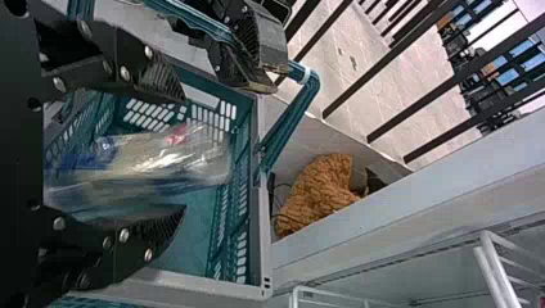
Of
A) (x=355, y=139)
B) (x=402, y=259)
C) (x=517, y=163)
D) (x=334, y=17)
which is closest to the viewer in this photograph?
(x=517, y=163)

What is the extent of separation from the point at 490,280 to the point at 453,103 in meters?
3.03

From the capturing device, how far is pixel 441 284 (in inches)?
17.36

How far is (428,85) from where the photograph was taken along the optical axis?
250.6 centimetres

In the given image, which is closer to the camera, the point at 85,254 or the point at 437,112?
the point at 85,254

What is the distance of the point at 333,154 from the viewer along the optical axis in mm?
1364

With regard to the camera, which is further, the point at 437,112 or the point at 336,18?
the point at 437,112

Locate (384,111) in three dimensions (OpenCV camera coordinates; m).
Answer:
(0.643, -0.249, 1.657)

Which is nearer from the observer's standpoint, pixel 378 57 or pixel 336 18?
pixel 336 18

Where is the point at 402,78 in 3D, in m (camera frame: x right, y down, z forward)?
(0.983, -0.577, 2.167)

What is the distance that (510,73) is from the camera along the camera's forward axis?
13.507 feet

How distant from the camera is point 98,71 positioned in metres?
0.12

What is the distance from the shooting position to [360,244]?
1.024ft

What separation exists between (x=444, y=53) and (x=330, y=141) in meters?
3.55

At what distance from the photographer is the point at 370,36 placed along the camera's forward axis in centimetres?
233.0

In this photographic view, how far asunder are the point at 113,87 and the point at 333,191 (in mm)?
1215

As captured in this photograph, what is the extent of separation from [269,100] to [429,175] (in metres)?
0.91

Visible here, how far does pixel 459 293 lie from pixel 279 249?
0.35m

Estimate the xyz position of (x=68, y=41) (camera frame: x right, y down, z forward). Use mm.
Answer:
(-86, -46, 114)

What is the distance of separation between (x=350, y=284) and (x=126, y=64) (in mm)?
441

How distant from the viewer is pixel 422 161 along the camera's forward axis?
155.3 cm

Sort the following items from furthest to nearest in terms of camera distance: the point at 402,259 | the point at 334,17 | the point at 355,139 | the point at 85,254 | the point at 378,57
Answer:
the point at 378,57, the point at 355,139, the point at 334,17, the point at 402,259, the point at 85,254

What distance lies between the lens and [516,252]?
278 millimetres
